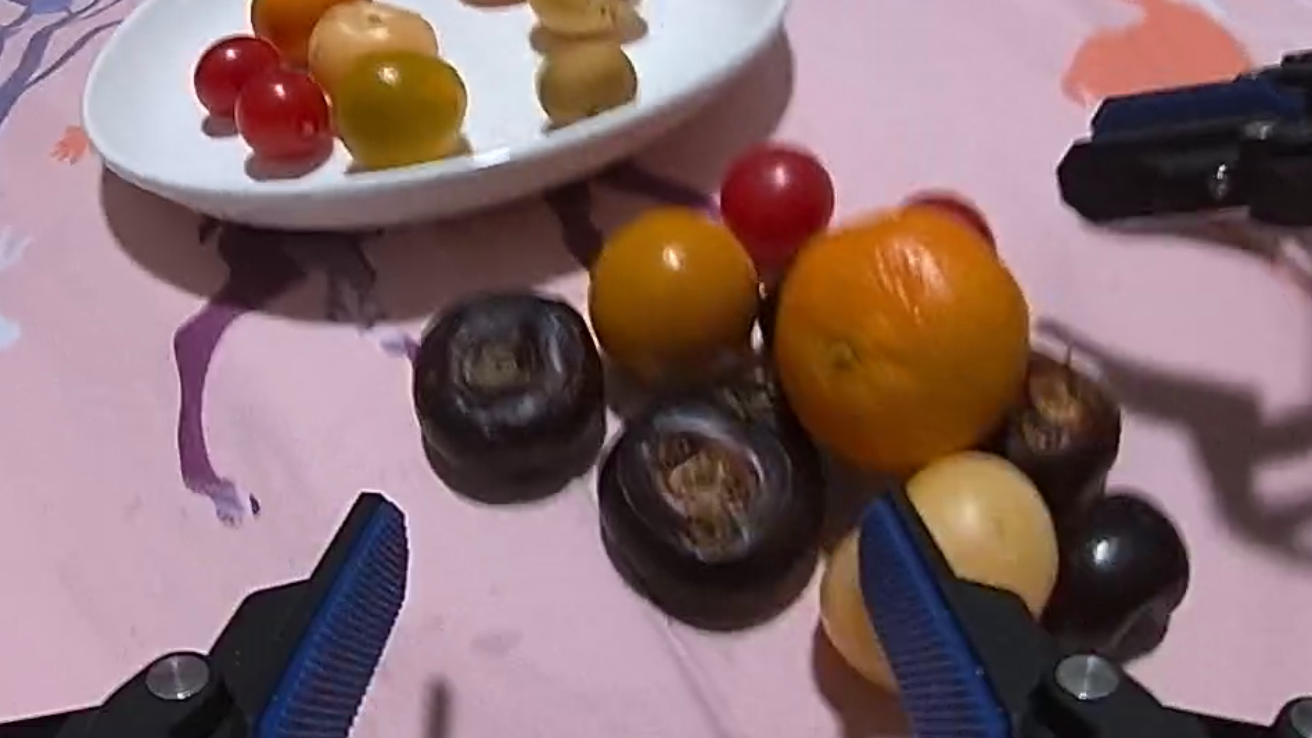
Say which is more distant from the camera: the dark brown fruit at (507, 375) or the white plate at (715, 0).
It would be the white plate.
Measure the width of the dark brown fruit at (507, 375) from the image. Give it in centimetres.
It's about 4.0 cm across.
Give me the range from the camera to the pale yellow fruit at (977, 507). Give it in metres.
About 0.124 m from the camera.
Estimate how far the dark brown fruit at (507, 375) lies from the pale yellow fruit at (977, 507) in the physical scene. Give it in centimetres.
9.5 cm or so.
